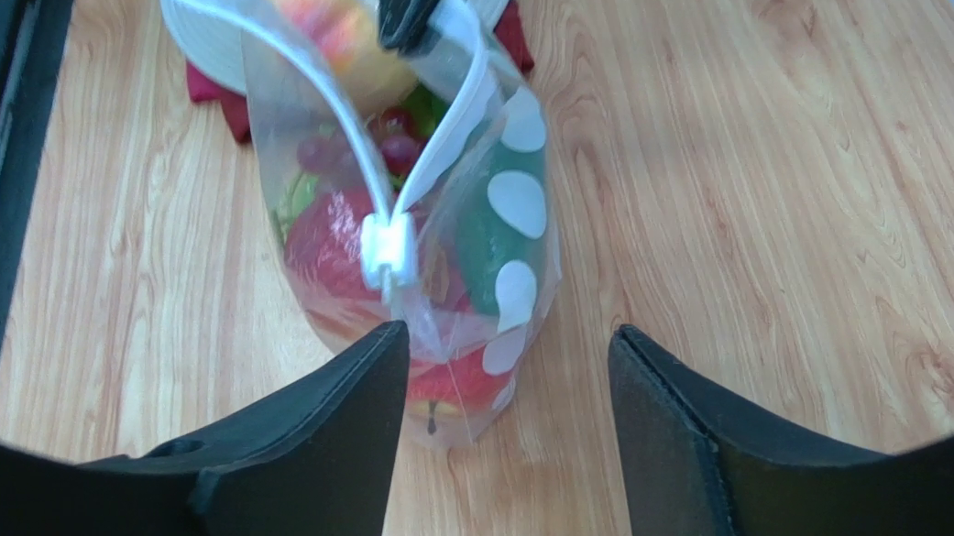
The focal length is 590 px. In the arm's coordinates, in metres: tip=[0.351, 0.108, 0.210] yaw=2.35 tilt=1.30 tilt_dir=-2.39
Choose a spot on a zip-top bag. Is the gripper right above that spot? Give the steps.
Zip-top bag: at (446, 235)
Spot straight below the gripper: (466, 442)
Offset right in the picture ~ -0.016 m
Offset up in the picture ~ 0.048 m
Picture right, in the arm's axes = (cos(yaw), sin(yaw)) = (cos(2.35), sin(2.35)) = (-0.703, 0.711)
Picture up, in the arm's axes = (-sin(yaw), cos(yaw)) = (-0.711, -0.703)
Move = offset right * picture right + offset up * picture up = -0.016 * (-0.703, 0.711) + 0.048 * (-0.711, -0.703) = (-0.023, -0.045) m
Goal = tip + move = (0.351, 0.108) + (-0.023, -0.045) = (0.328, 0.063) m
Length of the move = sqrt((-0.023)**2 + (-0.045)**2) = 0.051 m
Lined up (within 0.02 m)? 0.051 >= 0.02, so no
